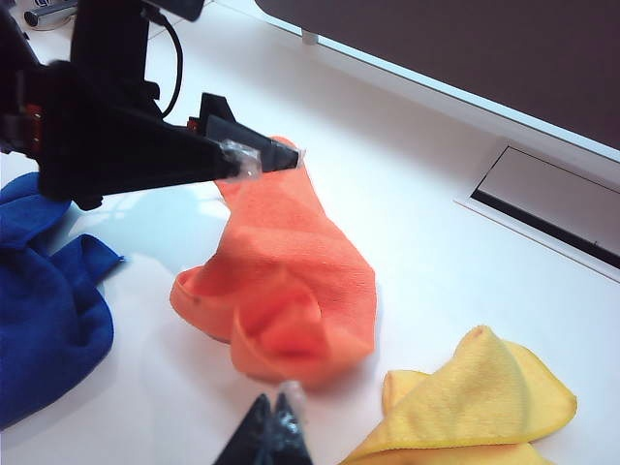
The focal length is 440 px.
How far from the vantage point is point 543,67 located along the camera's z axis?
0.450m

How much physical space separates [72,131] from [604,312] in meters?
0.416

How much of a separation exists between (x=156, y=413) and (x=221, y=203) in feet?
0.694

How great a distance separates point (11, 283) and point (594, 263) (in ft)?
1.710

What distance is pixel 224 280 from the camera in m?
0.348

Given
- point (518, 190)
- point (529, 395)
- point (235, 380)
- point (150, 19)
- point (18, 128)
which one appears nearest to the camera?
point (18, 128)

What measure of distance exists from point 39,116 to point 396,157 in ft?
1.225

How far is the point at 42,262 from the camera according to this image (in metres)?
0.384

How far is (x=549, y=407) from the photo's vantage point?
1.027 ft

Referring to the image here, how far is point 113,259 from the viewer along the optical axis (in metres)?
0.419

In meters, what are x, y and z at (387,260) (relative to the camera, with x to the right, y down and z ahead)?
(0.068, 0.028, 0.419)

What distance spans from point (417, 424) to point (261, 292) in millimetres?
148

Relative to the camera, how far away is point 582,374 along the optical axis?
1.146 feet

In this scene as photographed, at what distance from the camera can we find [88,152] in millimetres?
206

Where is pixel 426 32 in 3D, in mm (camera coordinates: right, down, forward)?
(127, -226, 505)

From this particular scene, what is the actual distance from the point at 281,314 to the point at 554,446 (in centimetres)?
22.1

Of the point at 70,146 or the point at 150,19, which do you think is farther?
the point at 150,19

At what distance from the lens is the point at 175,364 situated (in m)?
0.366

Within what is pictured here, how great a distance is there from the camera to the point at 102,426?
339 mm

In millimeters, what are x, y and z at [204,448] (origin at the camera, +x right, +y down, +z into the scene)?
(-82, 160, 327)

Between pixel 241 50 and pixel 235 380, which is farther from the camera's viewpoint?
pixel 241 50

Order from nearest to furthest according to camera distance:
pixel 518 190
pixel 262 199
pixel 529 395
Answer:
1. pixel 529 395
2. pixel 262 199
3. pixel 518 190
